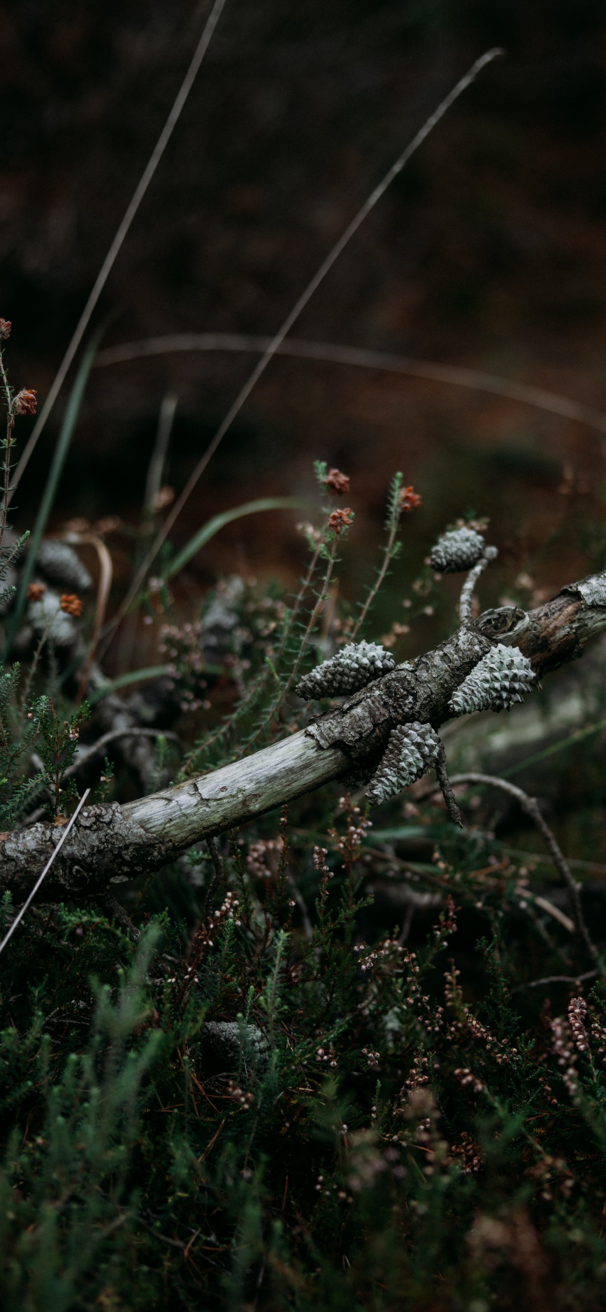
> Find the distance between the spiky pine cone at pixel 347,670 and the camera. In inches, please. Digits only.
15.0
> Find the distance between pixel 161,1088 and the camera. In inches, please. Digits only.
13.7
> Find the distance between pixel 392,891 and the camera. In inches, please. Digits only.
20.4
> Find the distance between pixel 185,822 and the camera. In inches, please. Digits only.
14.3
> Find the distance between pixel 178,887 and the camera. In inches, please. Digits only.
18.1
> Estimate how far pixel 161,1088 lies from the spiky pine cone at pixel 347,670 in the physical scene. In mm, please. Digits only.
191
